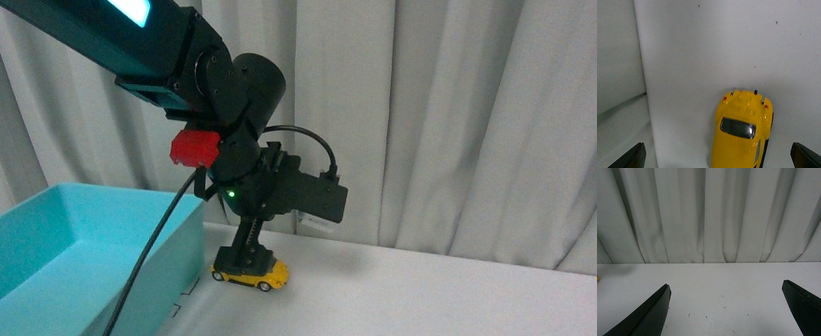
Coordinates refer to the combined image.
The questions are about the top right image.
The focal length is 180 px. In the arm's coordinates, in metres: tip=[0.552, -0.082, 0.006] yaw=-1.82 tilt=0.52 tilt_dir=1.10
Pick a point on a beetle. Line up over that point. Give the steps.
Beetle: at (740, 146)
Where the gripper would land: (737, 116)
Gap right in the image ≈ 0.007 m
Gap up in the image ≈ -0.019 m
Image right, in the arm's axes = (cos(yaw), sin(yaw)) = (cos(-1.82), sin(-1.82)) = (-0.247, -0.969)
Image up, in the arm's axes = (-sin(yaw), cos(yaw)) = (0.969, -0.247)
Move = gap right × image right + gap up × image up = 0.007 × (-0.247, -0.969) + (-0.019) × (0.969, -0.247) = (-0.020, -0.002) m
New position = tip + move = (0.552, -0.082) + (-0.020, -0.002) = (0.532, -0.084) m
Length of the move = √((-0.020)² + (-0.002)²) = 0.02010 m
Already lined up (within 0.02 m)? 0.02010 ≥ 0.02, so no
